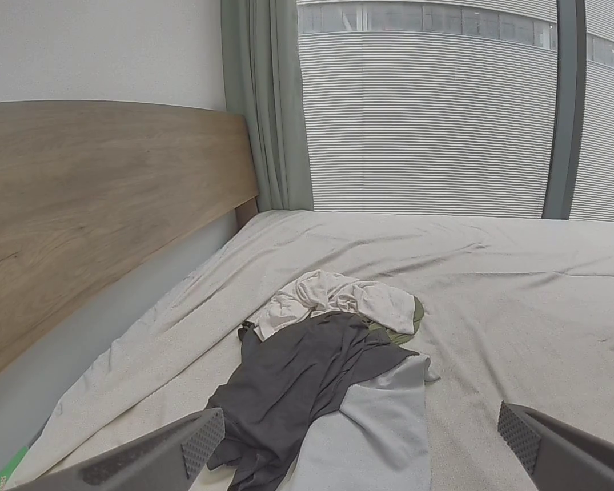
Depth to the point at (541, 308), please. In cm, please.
53.2 centimetres
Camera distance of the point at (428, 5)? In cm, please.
114.4 centimetres
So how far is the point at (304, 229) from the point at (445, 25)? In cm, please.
122.4 centimetres
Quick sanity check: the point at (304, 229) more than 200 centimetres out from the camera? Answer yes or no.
No
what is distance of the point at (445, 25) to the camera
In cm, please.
115.9 centimetres
